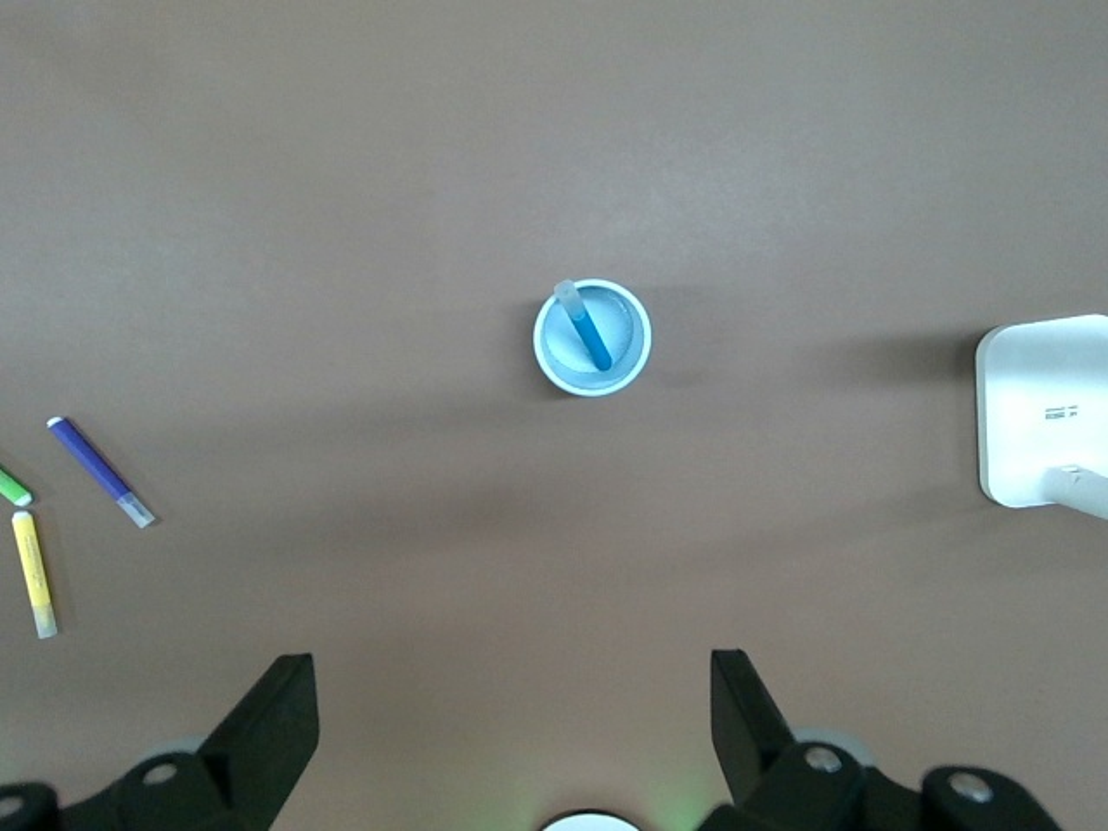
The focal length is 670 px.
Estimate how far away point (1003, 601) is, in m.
0.643
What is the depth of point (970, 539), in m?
0.632
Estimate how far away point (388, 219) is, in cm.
59.8
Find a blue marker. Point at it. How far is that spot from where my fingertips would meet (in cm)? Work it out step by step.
Where the fingertips would meet: at (514, 662), depth ≈ 16.4 cm
Blue marker: at (59, 425), depth ≈ 63.3 cm
Forward = object depth − fingertip depth = 63.3 − 16.4 = 46.9 cm
Right of the fingertips ≈ -46.5 cm
Down from the fingertips ≈ -5.3 cm
Total distance = √(forward² + right² + down²) = √(46.9² + (-46.5)² + (-5.3)²) = 66.3 cm
